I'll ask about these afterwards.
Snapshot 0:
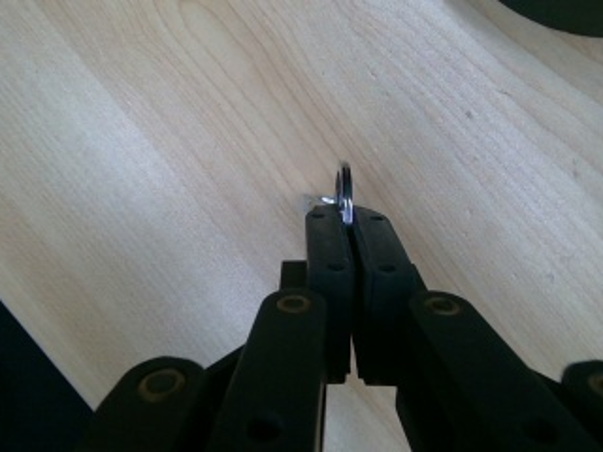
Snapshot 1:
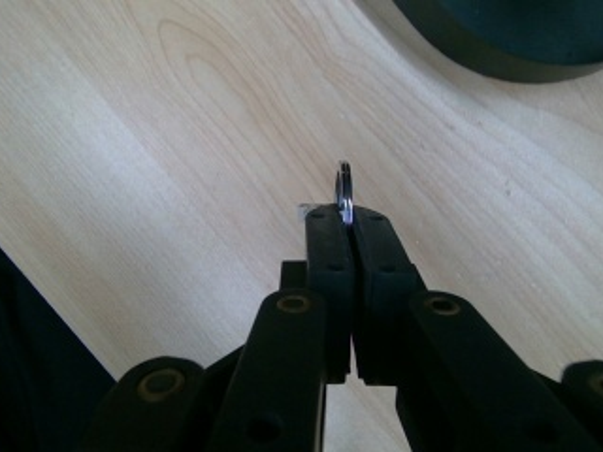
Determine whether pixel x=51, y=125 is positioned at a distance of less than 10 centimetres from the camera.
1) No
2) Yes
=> 1)
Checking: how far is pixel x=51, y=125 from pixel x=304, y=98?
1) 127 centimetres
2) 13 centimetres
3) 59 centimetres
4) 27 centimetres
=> 2)
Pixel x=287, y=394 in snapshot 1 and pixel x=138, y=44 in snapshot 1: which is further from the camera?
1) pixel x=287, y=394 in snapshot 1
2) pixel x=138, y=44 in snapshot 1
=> 2)
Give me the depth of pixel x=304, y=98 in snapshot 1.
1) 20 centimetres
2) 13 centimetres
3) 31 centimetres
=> 1)
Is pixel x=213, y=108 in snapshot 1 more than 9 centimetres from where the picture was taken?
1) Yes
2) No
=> 1)
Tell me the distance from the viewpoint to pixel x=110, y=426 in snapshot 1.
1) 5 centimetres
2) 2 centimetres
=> 1)
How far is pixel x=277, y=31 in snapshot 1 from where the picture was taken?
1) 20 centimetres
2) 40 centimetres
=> 1)
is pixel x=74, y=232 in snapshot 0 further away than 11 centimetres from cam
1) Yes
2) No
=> 1)
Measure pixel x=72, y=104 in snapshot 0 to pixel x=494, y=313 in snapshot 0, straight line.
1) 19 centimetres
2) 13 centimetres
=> 1)
